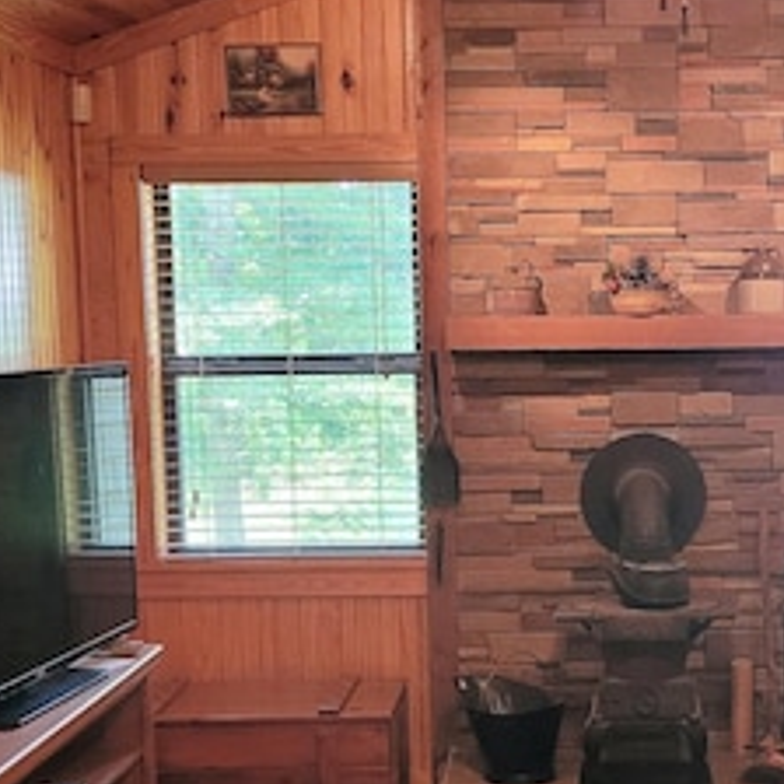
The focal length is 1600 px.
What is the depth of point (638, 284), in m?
4.96
